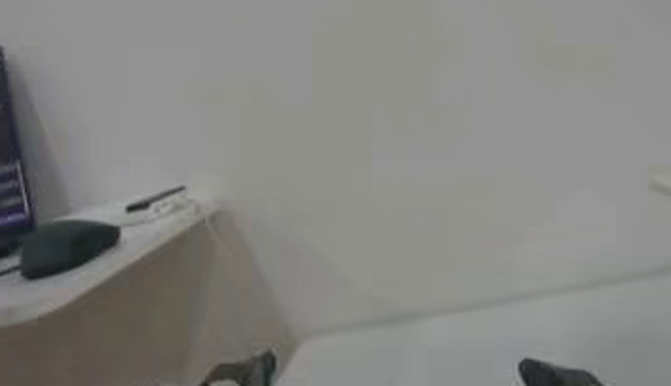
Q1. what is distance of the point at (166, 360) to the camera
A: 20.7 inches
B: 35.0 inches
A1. B

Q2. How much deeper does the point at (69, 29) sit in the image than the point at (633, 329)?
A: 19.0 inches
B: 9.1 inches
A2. B

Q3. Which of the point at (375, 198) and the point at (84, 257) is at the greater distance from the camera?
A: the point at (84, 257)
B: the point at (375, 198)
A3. B

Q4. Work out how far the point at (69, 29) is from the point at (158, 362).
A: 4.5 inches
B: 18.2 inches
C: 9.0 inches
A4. B

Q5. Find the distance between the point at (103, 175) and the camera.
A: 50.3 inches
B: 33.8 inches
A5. B

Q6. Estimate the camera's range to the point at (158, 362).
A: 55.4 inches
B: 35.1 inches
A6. B

